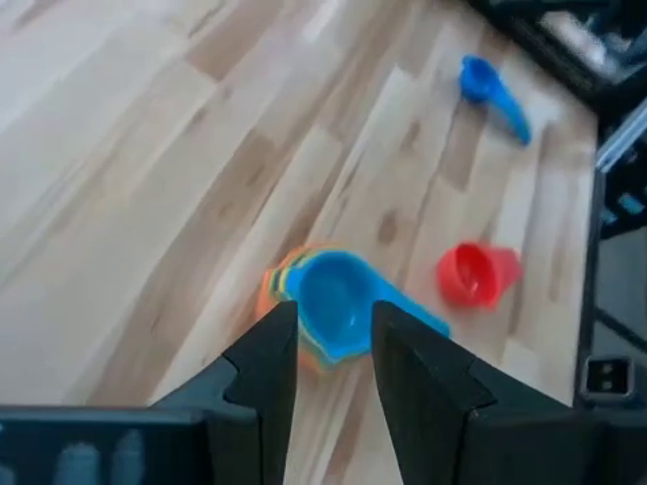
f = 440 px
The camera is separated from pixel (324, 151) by 16 inches.
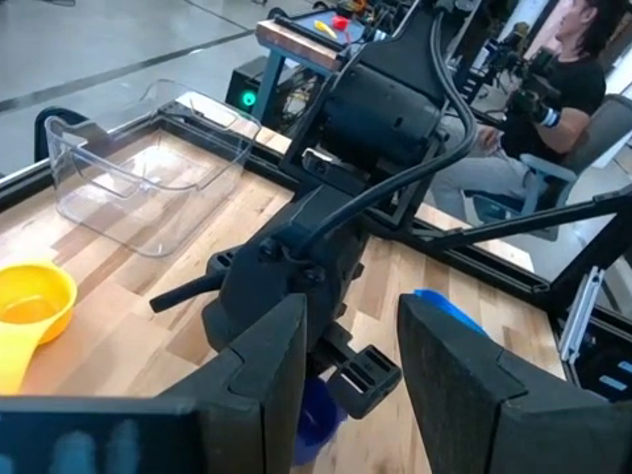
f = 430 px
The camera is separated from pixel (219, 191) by 24 inches.
